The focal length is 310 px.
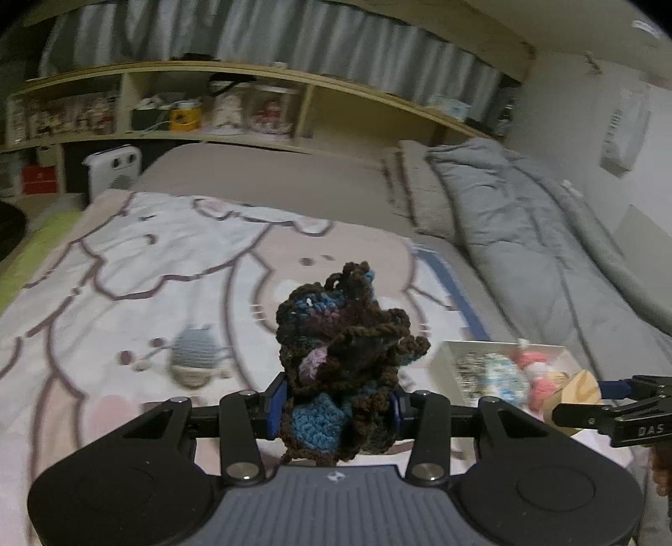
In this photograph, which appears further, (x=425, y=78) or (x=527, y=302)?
(x=425, y=78)

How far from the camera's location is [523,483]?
0.05m

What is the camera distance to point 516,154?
91.5 cm

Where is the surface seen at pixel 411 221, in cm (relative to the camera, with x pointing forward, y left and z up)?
(89.7, -22.9, 25.1)

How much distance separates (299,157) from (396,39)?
780 millimetres

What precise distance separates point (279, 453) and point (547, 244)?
2.622 feet

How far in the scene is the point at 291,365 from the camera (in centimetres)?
12.6

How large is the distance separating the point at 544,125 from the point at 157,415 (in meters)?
1.64

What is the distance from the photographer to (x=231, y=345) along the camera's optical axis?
36.0cm

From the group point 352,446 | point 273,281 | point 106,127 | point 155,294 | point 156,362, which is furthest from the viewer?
point 106,127

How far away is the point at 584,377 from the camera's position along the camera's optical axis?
0.698 ft

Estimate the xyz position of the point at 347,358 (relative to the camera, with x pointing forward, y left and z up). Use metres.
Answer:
(0.113, -0.005, -0.019)

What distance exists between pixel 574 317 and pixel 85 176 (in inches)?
56.76

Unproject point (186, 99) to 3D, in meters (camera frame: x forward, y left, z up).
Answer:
(0.954, 0.599, 0.829)

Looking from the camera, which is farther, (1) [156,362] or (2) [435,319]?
(2) [435,319]

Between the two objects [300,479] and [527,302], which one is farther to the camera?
[527,302]

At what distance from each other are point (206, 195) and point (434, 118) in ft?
2.97

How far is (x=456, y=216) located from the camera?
82.5 centimetres

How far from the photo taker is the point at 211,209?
58.0 centimetres

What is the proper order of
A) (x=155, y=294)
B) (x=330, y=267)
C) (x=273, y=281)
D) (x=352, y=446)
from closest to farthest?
1. (x=352, y=446)
2. (x=155, y=294)
3. (x=273, y=281)
4. (x=330, y=267)

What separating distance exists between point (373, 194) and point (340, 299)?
2.996 feet

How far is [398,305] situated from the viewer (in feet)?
1.69

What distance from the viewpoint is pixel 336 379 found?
0.12m
